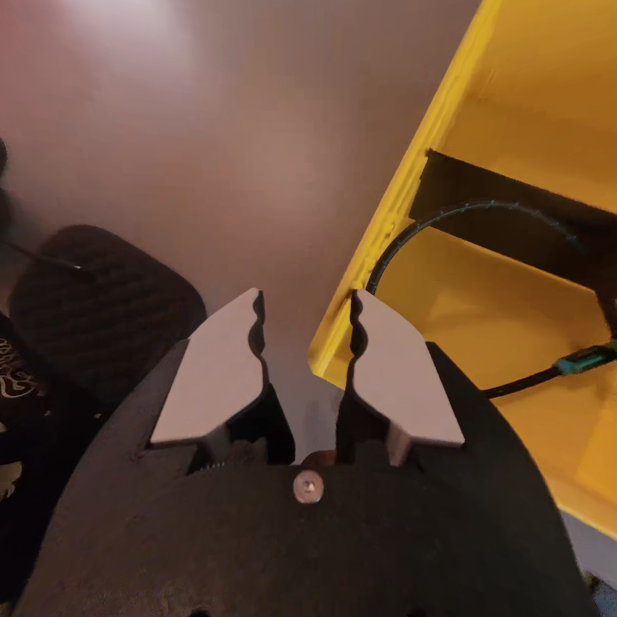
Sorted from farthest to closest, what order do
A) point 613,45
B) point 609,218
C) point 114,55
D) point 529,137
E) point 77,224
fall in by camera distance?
1. point 114,55
2. point 77,224
3. point 529,137
4. point 613,45
5. point 609,218

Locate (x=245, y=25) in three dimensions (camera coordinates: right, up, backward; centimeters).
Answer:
(-6.8, 30.6, -28.0)

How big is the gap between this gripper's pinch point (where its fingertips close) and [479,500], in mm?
110

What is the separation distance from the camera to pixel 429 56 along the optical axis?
0.817ft

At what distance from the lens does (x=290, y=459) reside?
0.210 metres

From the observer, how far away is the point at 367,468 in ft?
0.173

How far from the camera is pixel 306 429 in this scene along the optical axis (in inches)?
8.36

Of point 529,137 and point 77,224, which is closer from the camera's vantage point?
point 529,137

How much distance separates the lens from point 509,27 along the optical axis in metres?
0.179

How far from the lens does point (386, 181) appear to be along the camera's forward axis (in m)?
0.236

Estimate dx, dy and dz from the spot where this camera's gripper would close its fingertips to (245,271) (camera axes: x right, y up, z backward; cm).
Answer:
(-5.8, 2.6, -9.5)

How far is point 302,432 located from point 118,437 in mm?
171

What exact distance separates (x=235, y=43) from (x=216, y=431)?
0.386 metres

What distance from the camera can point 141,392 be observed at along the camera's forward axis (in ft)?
0.239

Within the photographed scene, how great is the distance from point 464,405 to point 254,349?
0.217 ft

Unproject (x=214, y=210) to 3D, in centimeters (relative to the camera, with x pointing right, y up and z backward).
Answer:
(-9.2, 9.5, -25.2)

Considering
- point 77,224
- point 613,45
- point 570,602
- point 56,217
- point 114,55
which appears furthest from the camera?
point 114,55

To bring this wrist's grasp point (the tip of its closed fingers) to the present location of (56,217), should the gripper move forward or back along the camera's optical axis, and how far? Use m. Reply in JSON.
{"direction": "forward", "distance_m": 0.127}

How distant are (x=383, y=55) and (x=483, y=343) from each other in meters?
0.289

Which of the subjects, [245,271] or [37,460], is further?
[37,460]

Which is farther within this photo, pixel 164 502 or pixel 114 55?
pixel 114 55

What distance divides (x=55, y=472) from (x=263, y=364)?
13.78 inches

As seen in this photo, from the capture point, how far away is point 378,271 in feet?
0.505

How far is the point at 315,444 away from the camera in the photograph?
209 mm

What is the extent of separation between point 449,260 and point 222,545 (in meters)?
0.231

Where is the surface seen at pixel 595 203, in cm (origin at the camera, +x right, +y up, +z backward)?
(23.0, 8.4, -20.7)

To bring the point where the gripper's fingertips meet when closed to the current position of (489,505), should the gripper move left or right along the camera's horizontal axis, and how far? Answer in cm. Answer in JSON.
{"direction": "right", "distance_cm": 3.6}
